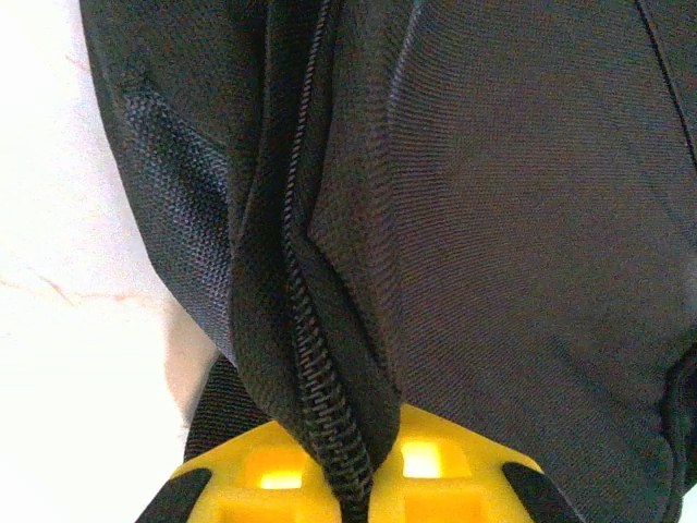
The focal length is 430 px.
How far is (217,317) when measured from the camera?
93mm

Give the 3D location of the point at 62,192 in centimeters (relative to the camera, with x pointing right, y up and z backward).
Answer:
(-6.2, 1.5, -9.2)

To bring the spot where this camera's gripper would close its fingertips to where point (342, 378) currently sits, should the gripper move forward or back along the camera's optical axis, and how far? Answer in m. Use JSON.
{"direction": "back", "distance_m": 0.021}

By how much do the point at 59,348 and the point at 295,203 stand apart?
6.8 centimetres

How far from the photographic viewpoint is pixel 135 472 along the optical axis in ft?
0.375

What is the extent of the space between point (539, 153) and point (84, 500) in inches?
7.36

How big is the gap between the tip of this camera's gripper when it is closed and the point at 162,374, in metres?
0.055

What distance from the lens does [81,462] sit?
106 millimetres

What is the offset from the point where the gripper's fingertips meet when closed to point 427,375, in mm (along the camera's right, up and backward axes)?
(24, -3, -49)

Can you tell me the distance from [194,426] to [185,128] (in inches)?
3.03

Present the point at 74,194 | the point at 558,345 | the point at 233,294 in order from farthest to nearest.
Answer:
the point at 558,345 → the point at 74,194 → the point at 233,294

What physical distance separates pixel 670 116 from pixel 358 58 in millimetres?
198

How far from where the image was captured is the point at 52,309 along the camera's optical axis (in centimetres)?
9.6

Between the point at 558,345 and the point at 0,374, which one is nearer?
the point at 0,374

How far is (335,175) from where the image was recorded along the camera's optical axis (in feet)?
0.265

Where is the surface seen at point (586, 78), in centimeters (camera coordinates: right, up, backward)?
(9.9, 7.5, -17.6)

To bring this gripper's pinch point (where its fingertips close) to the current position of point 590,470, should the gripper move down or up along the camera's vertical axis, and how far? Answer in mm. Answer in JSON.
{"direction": "down", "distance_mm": 59}

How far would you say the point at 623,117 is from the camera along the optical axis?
0.633 feet

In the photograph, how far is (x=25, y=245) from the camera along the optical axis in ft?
0.296

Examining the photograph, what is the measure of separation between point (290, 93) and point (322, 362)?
52 millimetres

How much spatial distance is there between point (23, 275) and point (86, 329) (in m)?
0.018

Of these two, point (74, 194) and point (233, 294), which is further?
point (74, 194)

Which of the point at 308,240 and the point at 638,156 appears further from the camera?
the point at 638,156

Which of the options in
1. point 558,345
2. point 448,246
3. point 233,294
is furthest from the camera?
point 558,345

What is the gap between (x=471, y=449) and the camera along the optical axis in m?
0.068

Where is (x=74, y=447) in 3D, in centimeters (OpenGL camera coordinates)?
(-6.8, -4.6, -10.4)

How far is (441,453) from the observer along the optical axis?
0.071 m
